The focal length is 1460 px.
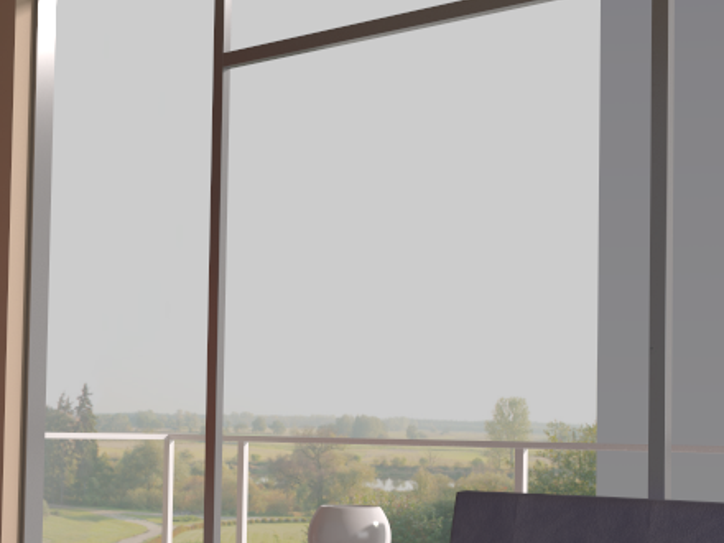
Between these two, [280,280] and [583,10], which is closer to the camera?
[280,280]

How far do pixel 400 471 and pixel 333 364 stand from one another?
6.59ft

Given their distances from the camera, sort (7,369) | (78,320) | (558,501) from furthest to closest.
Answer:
(78,320), (7,369), (558,501)

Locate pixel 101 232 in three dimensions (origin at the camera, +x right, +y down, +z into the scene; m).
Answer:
(-4.04, -0.60, 22.49)

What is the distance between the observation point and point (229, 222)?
22.9 metres

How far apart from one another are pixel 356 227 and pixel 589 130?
13.9 feet

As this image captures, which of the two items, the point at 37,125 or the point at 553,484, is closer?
the point at 37,125

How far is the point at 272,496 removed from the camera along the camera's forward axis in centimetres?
2259

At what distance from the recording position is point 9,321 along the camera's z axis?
219 inches

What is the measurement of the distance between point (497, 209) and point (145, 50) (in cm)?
615

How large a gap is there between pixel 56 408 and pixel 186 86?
543 cm

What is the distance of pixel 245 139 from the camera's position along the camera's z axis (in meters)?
23.1

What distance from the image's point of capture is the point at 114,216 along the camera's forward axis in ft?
74.0

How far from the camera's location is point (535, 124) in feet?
79.1

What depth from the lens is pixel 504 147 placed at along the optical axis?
2396 cm

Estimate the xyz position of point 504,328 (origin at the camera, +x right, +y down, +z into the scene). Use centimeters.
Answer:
(229, 92, 2364)

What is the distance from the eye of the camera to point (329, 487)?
74.8 feet

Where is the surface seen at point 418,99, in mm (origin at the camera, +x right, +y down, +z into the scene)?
(901, -2748, 23747)

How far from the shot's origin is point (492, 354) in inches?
927

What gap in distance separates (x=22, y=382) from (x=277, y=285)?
57.0 feet

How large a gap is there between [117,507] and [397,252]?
597 cm

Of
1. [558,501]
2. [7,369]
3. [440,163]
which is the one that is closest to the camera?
[558,501]

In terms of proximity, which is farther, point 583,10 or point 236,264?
point 583,10
